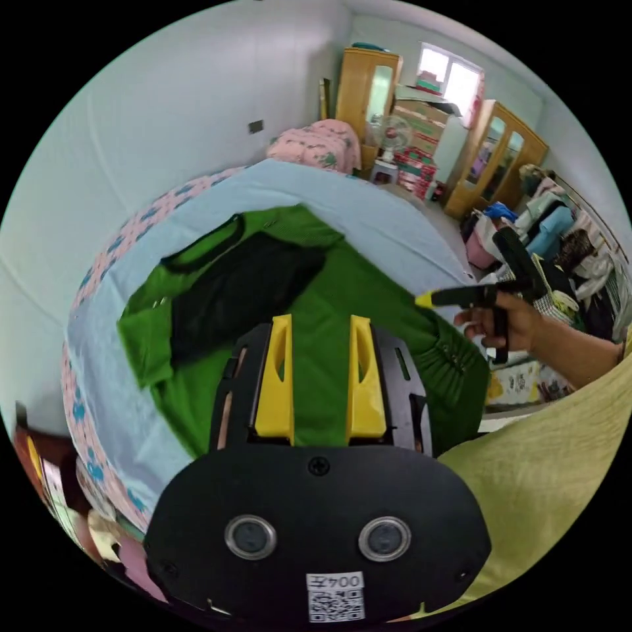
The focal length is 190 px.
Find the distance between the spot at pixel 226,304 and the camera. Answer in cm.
About 32 centimetres.

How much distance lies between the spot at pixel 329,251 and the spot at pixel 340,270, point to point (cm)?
About 6 centimetres.

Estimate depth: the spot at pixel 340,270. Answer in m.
About 0.40 metres.

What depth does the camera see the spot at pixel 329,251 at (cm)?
About 41 centimetres.

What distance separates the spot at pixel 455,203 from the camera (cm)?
About 206 centimetres.

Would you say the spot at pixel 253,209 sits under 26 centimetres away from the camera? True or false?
False.

